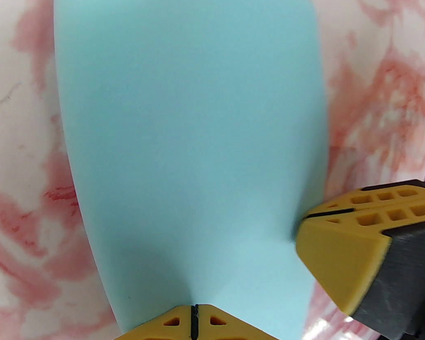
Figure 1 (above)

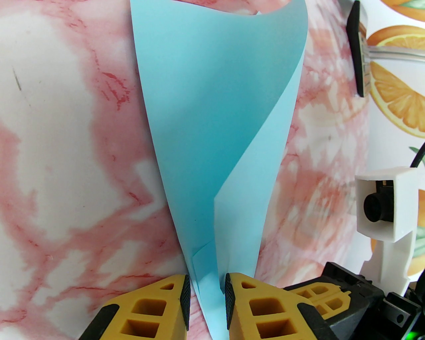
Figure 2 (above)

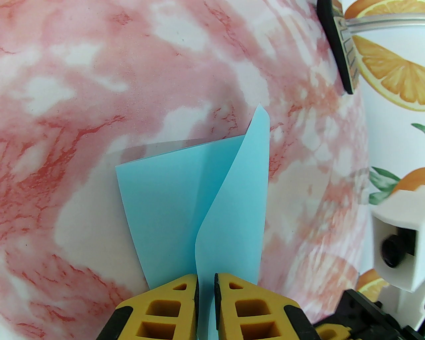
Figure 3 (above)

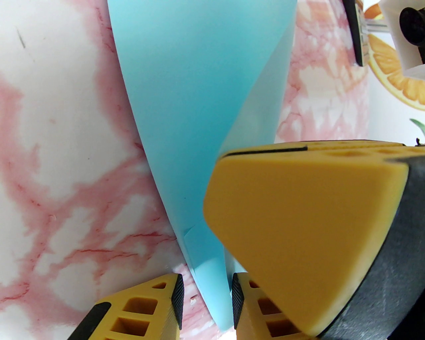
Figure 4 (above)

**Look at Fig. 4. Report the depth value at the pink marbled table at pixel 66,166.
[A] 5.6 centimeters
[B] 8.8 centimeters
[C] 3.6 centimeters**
A

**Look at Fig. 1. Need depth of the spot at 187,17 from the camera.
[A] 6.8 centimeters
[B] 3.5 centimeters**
A

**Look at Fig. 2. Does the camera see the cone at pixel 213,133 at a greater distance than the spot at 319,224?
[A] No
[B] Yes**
A

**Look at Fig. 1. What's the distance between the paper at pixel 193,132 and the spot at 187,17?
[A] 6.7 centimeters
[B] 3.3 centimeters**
B

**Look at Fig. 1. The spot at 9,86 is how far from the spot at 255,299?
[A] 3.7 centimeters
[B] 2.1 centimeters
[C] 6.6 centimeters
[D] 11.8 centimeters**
D

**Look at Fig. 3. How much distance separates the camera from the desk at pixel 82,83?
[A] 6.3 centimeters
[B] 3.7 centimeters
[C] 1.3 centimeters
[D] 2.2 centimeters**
A

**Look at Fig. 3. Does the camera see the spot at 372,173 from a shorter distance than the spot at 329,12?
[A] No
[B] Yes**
A

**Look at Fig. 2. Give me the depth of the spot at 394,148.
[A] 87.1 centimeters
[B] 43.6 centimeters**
B

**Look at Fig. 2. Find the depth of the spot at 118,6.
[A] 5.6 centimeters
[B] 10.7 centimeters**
A

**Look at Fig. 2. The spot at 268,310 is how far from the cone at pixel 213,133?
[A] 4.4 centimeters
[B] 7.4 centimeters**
B

